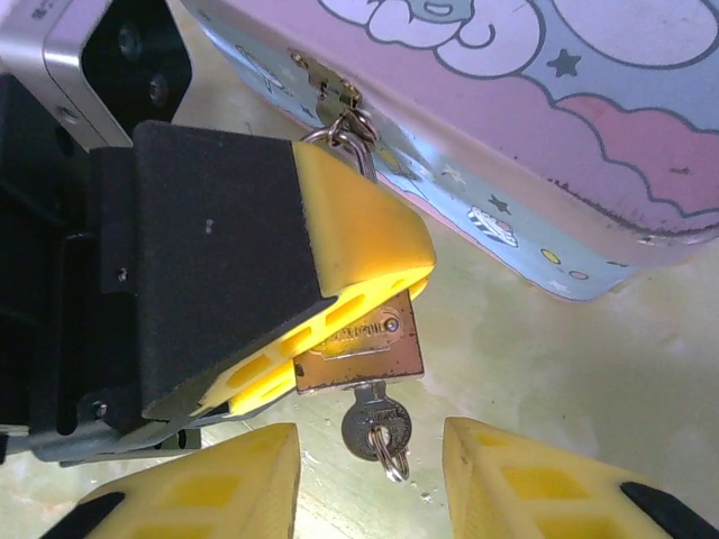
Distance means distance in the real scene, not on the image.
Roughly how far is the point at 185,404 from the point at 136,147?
0.05m

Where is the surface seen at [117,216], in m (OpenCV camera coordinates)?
(-0.050, -0.011, 0.088)

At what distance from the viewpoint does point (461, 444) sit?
77 millimetres

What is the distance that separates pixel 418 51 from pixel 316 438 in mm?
122

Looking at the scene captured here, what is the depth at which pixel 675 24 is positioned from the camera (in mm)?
81

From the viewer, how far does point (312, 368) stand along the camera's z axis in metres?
0.10

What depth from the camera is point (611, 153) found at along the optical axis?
0.08 meters

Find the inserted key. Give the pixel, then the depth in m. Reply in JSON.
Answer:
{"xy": [378, 426], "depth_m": 0.099}

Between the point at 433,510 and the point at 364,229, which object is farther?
the point at 433,510

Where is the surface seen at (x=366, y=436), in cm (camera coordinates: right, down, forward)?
(0.1, 3.8, 9.9)

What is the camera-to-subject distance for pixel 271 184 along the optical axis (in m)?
0.09

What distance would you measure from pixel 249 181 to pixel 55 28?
73 mm

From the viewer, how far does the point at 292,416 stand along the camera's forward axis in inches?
6.01

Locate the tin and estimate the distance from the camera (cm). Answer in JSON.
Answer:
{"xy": [538, 146], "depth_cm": 8.1}

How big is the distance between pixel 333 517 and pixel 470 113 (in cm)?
12.8

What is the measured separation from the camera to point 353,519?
5.52 inches

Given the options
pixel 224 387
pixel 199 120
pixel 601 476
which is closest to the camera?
pixel 601 476

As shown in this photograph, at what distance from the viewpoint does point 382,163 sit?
0.14 metres

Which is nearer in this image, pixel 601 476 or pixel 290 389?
pixel 601 476

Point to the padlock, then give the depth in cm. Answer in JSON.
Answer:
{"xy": [365, 349], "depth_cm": 10.0}
